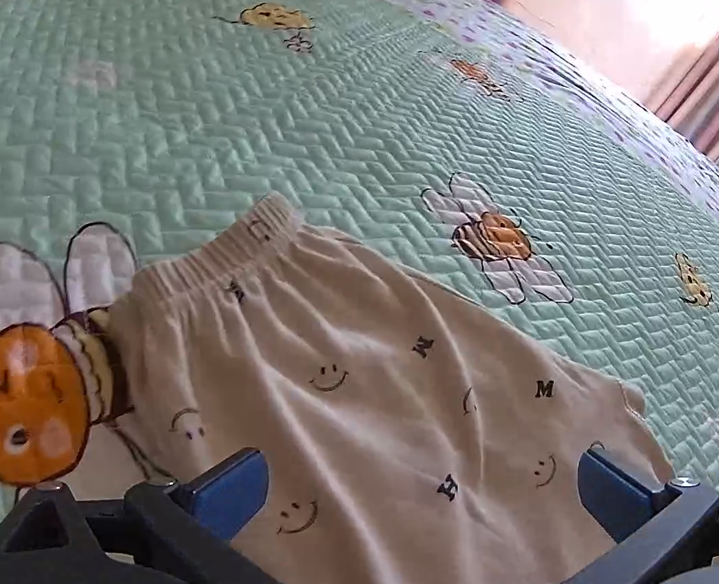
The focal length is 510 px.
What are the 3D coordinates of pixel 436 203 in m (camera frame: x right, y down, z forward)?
(0.057, -0.068, 0.386)

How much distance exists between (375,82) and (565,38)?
2.128m

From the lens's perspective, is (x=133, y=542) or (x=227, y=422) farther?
(x=227, y=422)

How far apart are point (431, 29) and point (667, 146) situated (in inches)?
30.43

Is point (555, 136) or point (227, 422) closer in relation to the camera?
point (227, 422)

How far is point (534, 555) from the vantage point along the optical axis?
202 millimetres

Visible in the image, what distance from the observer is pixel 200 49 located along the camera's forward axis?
0.411 m

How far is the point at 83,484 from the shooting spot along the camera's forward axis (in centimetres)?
15.7

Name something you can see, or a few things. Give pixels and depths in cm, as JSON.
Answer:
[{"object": "cream shorts", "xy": [363, 400], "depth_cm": 21.8}]

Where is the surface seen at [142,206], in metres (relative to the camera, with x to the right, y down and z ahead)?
(-0.120, -0.048, 0.264)

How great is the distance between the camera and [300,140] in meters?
0.378

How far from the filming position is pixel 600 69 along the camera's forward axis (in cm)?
214.7

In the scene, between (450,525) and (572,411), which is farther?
(572,411)

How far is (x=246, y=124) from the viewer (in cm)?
36.1

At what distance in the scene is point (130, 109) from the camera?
1.041 feet

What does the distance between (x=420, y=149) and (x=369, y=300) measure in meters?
0.227

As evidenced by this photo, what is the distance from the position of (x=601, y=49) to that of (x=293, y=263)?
8.213 ft

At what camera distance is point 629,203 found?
0.610 metres
